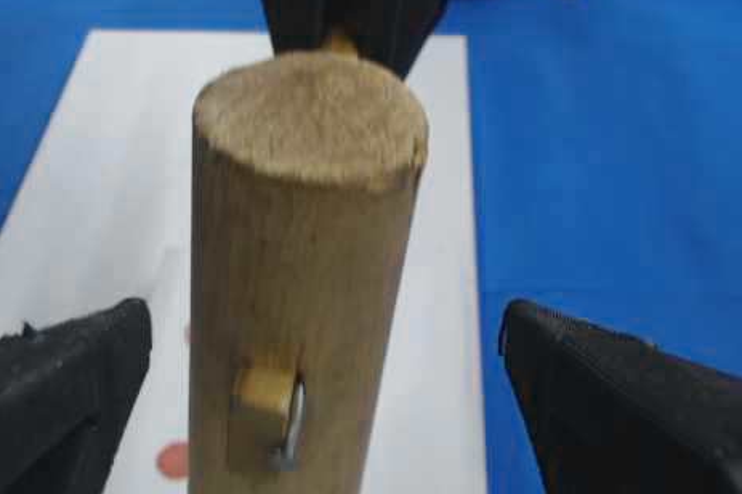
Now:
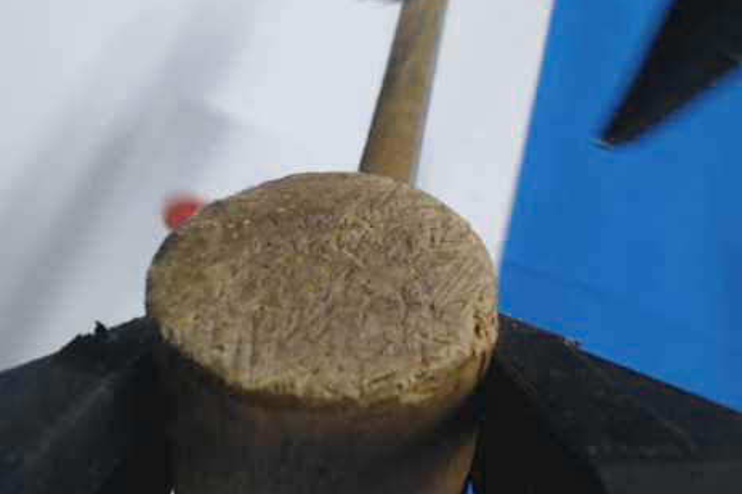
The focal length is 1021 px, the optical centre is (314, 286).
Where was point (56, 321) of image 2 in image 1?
[137, 432]
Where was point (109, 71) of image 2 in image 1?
[133, 252]
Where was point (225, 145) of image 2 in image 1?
hidden
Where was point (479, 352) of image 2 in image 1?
moved
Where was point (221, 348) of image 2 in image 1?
moved
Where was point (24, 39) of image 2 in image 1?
[62, 254]
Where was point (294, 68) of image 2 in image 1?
hidden
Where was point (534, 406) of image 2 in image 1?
on the gripper
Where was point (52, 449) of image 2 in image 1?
on the gripper
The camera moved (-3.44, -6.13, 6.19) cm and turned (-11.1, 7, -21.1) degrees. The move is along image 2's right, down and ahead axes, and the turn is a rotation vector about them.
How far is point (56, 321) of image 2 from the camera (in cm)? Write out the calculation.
In image 1: (137, 432)
Lens distortion: small
Without the rotation = (137, 432) rotated by (11.1, -7, 21.1) degrees = (2, 140)
Parallax in y = 140 - 321 = -181 px
Pixels from centre = 140 - 286 = -146 px
Depth = (focal length × move down - pixels from centre × move ahead) / parallax = (1021 × (-6.13) - (-146) × 6.19) / (-181) = (-6258.73 - (-903.74)) / (-181) = -5354.99 / (-181) = 29.6 cm
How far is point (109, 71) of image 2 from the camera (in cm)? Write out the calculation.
In image 1: (133, 252)
Lens distortion: small
Without the rotation = (133, 252) rotated by (11.1, -7, 21.1) degrees = (59, -41)
Parallax in y = -41 - 71 = -112 px
Pixels from centre = -41 - 286 = -327 px
Depth = (focal length × move down - pixels from centre × move ahead) / parallax = (1021 × (-6.13) - (-327) × 6.19) / (-112) = (-6258.73 - (-2024.13)) / (-112) = -4234.6 / (-112) = 37.8 cm
